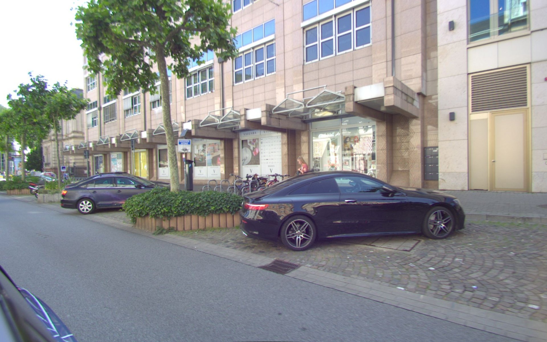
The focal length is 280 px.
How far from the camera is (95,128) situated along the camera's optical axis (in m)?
33.9

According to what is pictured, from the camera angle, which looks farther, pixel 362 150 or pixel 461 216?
pixel 362 150

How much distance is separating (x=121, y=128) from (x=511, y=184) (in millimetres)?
30683

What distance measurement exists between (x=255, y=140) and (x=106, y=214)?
9293mm

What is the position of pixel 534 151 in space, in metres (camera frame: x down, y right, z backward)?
(-0.59, 8.76, -9.41)

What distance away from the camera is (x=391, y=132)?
12.8 meters

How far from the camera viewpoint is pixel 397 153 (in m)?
12.7

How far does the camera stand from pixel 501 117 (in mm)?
9952

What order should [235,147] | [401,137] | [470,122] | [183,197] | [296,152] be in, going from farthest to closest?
1. [235,147]
2. [296,152]
3. [401,137]
4. [470,122]
5. [183,197]

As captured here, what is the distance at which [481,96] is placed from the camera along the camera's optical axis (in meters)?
10.3

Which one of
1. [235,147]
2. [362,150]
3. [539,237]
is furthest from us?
[235,147]

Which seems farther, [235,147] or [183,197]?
[235,147]

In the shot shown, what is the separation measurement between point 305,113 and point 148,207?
8305 millimetres

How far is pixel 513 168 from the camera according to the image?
9.75 metres

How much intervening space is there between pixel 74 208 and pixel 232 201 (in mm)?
7431

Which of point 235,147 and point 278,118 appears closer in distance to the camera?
point 278,118

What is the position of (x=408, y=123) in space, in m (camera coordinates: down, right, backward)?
(-1.97, 6.08, -12.42)

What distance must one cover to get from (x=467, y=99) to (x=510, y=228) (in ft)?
20.1

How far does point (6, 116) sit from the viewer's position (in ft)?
76.2

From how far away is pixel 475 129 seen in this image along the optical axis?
34.2ft

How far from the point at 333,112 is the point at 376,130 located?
2.15m

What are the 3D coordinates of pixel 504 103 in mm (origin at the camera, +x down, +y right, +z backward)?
(-2248, 8135, -9844)

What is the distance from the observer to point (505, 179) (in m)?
9.90
